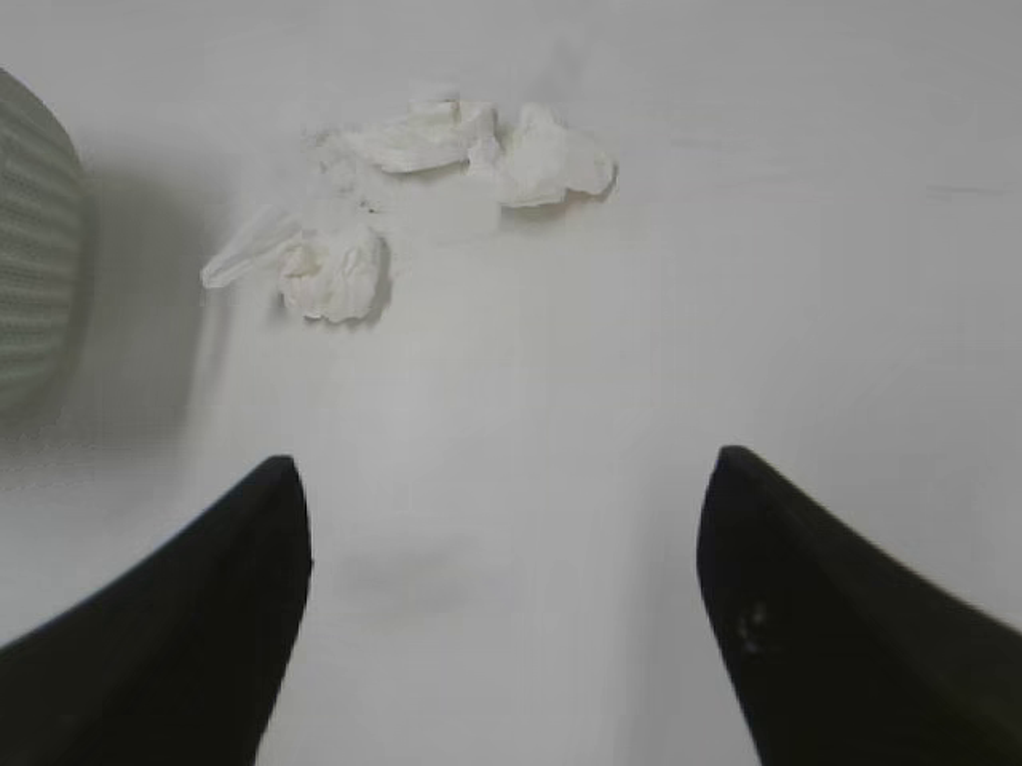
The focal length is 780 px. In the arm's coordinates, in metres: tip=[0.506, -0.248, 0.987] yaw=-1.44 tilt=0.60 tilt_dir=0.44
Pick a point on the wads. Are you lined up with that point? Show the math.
Wads: at (328, 268)
Spot straight below the gripper: (603, 485)
Gap right in the image ≈ -0.114 m
Gap up in the image ≈ 0.094 m
Image right, in the arm's axes = (cos(yaw), sin(yaw)) = (cos(-1.44), sin(-1.44)) = (0.130, -0.991)
Image up, in the arm's axes = (-sin(yaw), cos(yaw)) = (0.991, 0.130)
Move = gap right × image right + gap up × image up = -0.114 × (0.130, -0.991) + 0.094 × (0.991, 0.130) = (0.078, 0.125) m
Goal = tip + move = (0.506, -0.248) + (0.078, 0.125) = (0.584, -0.123) m
Length of the move = √(0.078² + 0.125²) = 0.147 m
Lined up (within 0.02 m)? 0.147 ≥ 0.02, so no
